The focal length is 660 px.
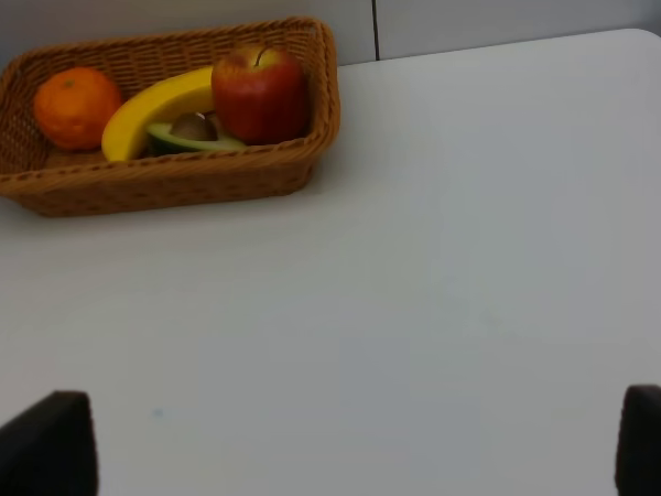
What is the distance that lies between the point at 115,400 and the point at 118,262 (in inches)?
4.85

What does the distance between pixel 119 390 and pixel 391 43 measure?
1.356 ft

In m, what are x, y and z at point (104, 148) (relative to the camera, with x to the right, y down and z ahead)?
(-0.183, -0.081, 0.544)

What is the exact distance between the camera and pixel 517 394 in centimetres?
40.5

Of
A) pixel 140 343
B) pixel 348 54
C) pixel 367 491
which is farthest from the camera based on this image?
pixel 348 54

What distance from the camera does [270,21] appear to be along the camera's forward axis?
24.05 inches

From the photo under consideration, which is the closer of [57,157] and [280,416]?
[280,416]

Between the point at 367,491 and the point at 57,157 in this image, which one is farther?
the point at 57,157

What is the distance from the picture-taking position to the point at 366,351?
17.24 inches

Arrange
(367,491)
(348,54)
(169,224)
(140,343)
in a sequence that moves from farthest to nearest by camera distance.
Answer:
(348,54) > (169,224) > (140,343) > (367,491)

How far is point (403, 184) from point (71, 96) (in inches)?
11.25

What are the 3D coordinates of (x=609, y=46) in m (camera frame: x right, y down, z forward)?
(0.267, -0.192, 0.639)

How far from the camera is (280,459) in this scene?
0.394 meters

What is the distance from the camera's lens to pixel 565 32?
65.6cm

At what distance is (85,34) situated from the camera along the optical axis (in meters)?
0.626

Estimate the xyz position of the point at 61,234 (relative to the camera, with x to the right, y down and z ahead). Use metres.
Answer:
(-0.219, -0.011, 0.547)

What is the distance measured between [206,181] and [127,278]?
0.310ft

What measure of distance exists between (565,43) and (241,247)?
38.3 centimetres

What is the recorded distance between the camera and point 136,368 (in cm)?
44.9

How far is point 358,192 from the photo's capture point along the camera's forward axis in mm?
542

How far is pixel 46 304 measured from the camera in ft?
1.631

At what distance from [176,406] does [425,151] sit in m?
0.292

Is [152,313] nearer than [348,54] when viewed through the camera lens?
Yes
